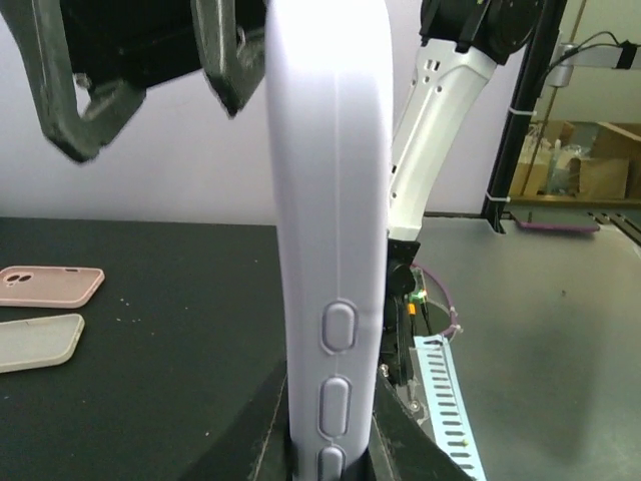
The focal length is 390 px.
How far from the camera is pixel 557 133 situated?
273.0 centimetres

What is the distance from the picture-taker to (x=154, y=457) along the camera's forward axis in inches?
14.29

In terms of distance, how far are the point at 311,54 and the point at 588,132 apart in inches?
128.35

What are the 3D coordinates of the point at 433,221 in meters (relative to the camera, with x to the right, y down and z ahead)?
(0.213, -0.041, 0.752)

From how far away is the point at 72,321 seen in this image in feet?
1.630

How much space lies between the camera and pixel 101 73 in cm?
16.2

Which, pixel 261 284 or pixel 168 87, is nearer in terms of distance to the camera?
pixel 261 284

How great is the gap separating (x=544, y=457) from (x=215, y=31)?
17.57 inches

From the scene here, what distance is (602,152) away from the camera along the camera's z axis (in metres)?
2.625

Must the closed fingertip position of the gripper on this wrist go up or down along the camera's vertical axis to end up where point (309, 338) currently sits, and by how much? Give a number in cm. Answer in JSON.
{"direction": "up", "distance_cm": 2.0}

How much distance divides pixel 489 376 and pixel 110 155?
0.724 metres

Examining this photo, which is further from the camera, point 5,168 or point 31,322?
point 5,168

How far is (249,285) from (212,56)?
494 mm

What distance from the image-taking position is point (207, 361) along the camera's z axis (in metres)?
0.460

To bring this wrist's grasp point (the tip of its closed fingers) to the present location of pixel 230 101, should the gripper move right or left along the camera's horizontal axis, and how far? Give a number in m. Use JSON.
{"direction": "left", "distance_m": 0.027}

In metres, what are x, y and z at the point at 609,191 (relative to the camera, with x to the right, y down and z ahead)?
(1.971, -0.352, 2.664)

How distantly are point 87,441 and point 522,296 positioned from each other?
0.569 metres

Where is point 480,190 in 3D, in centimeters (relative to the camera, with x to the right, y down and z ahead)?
(30.2, -10.0, 74.9)

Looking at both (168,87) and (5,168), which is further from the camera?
(5,168)

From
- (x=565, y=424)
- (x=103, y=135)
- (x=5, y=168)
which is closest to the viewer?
(x=103, y=135)

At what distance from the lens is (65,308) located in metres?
0.525

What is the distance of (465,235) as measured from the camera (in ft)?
2.340

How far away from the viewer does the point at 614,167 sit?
2587 mm

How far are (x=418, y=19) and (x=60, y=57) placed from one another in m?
0.621

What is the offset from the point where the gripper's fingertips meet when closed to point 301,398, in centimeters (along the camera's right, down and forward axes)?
(-0.4, -1.0, -3.7)

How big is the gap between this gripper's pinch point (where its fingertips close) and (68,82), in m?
0.122

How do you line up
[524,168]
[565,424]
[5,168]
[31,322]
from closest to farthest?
[565,424] → [31,322] → [5,168] → [524,168]
